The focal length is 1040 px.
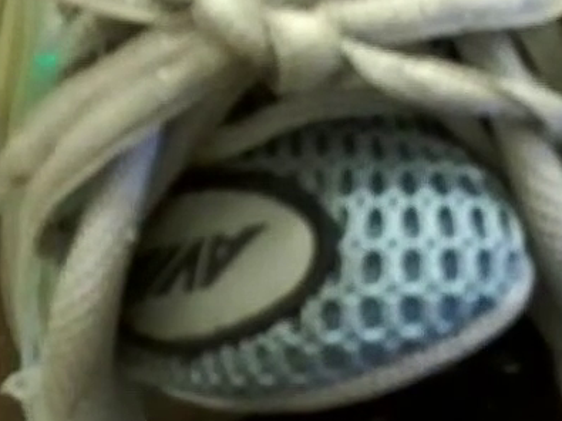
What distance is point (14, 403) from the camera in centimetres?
33.6

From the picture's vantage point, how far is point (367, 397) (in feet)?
0.35

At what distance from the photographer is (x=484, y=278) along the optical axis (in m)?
0.10

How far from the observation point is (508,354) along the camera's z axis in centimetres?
12.6
